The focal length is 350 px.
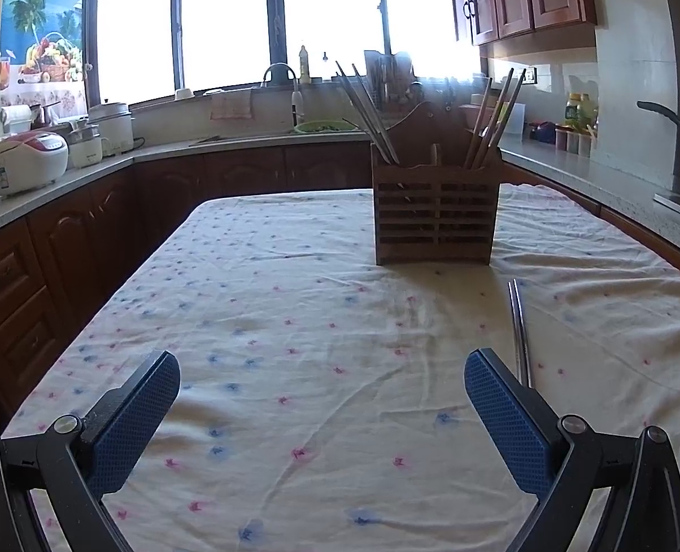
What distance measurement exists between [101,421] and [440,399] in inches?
8.01

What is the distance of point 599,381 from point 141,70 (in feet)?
8.287

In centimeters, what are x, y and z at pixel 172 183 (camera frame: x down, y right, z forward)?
(-40.2, -73.5, 137.2)

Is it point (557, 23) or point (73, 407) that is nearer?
point (73, 407)

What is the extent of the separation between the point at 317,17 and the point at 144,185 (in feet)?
4.601

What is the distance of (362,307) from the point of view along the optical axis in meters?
0.321

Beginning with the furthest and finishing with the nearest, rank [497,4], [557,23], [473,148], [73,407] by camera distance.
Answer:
[497,4]
[557,23]
[473,148]
[73,407]

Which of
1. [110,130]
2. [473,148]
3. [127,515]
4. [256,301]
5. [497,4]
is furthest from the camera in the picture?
[110,130]

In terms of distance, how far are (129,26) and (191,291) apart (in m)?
2.365

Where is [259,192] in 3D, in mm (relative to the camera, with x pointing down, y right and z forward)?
(-354, -340, 1424)

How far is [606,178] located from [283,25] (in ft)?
6.234

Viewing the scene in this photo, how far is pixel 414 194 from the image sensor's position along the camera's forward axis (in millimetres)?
361

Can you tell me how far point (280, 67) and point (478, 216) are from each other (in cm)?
177.1

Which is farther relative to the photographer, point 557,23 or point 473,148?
point 557,23

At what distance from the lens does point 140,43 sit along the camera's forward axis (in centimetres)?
161.3

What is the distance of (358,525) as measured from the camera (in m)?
0.142

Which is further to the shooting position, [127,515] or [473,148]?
[473,148]

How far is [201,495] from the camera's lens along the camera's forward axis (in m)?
0.153

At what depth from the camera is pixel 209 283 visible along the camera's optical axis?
365 millimetres

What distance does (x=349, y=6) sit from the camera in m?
1.641

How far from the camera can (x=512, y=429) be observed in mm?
75

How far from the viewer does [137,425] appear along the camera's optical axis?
0.074 meters

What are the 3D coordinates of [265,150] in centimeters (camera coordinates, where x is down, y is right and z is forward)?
(-51.1, -30.2, 134.3)
